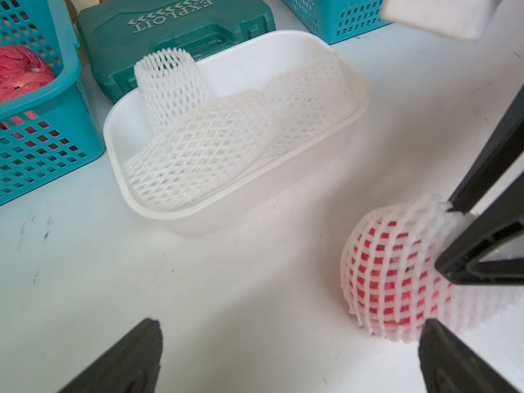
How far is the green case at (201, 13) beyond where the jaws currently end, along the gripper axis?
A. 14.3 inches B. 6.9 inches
A
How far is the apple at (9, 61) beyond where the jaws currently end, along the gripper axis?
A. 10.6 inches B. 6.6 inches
A
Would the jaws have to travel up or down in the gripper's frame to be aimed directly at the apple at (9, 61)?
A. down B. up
B
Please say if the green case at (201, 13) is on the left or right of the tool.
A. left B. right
A
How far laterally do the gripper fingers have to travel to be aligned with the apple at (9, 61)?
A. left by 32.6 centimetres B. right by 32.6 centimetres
A
